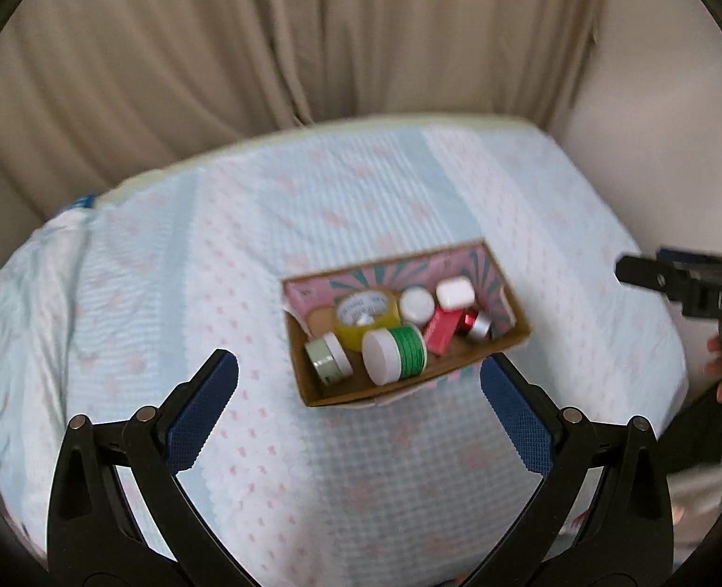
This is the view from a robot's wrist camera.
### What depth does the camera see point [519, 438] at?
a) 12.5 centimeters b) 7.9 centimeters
b) 7.9 centimeters

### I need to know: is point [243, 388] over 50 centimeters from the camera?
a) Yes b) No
b) No

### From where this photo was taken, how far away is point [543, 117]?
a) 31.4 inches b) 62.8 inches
a) 31.4 inches

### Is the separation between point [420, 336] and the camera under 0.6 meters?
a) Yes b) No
a) Yes

